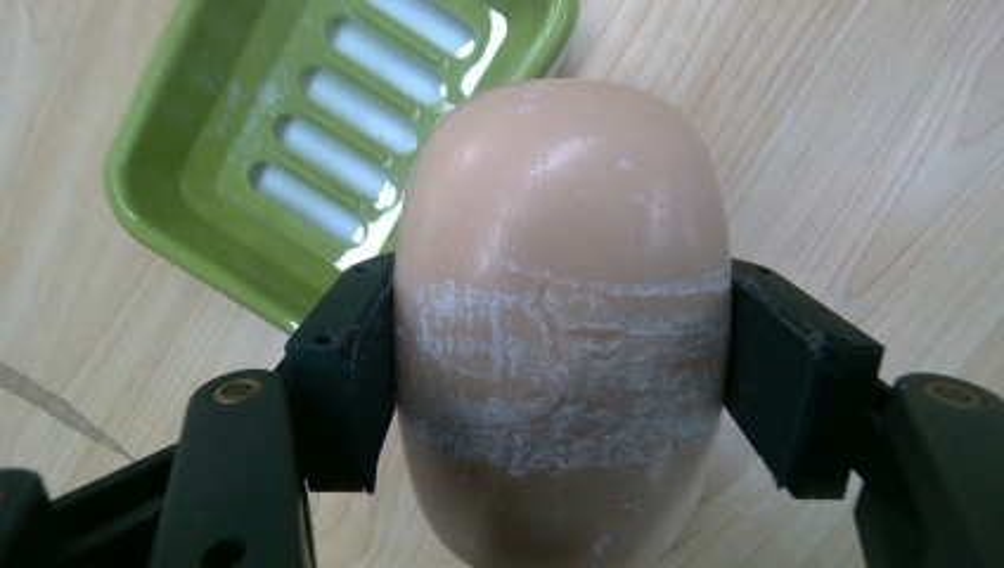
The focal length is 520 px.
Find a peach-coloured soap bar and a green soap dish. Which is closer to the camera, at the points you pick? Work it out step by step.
Peach-coloured soap bar: at (562, 278), depth ≈ 6.6 cm
Green soap dish: at (297, 91), depth ≈ 16.0 cm
Comparison: 6.6 < 16.0
Closer to the camera: peach-coloured soap bar
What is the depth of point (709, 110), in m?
0.165
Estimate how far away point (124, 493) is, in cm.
6.0
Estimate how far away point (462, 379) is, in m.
0.071
